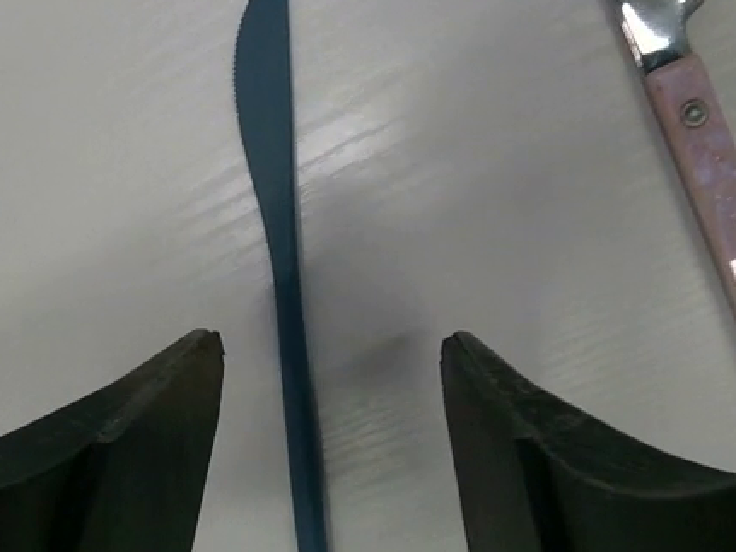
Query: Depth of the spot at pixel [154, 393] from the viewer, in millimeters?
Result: 102 mm
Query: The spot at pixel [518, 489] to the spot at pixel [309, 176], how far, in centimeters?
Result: 10.1 cm
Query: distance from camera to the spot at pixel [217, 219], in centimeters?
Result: 17.0 cm
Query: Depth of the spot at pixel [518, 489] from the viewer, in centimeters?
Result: 8.3 cm
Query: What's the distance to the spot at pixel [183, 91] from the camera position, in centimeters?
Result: 16.4 cm
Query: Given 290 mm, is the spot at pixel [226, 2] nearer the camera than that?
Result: Yes
